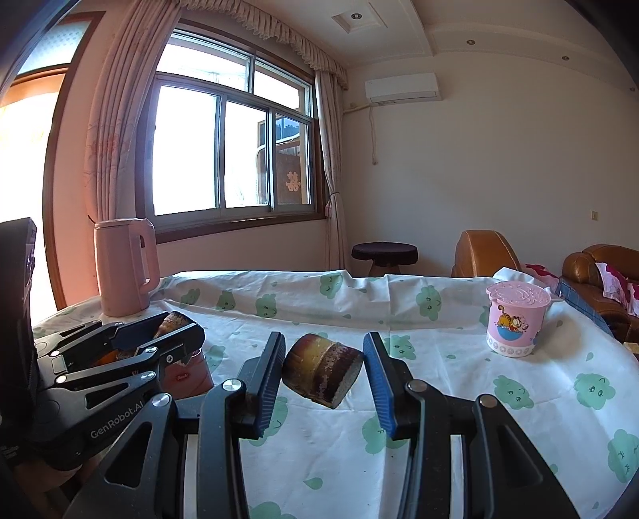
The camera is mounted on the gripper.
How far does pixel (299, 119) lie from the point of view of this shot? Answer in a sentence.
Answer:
Measured from the camera, pixel (299, 119) is 6.7 ft away.
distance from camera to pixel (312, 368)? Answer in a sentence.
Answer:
Pixel (312, 368) has a depth from the camera of 0.3 ft.
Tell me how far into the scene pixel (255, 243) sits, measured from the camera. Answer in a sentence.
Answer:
From the viewpoint of this photo, pixel (255, 243) is 5.7 ft away.
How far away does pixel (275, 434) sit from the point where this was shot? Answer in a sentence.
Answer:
Along the camera's viewing axis, pixel (275, 434) is 0.6 ft out.
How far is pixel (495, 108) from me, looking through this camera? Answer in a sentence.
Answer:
The depth of pixel (495, 108) is 5.0 ft.
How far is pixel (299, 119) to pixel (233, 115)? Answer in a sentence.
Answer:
The vector from pixel (299, 119) to pixel (233, 115) has a length of 2.6 ft.
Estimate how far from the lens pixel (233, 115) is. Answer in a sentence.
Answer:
From the lens, pixel (233, 115) is about 4.8 ft away.
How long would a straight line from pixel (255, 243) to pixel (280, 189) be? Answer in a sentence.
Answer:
The distance separating pixel (255, 243) and pixel (280, 189) is roughly 2.1 ft.
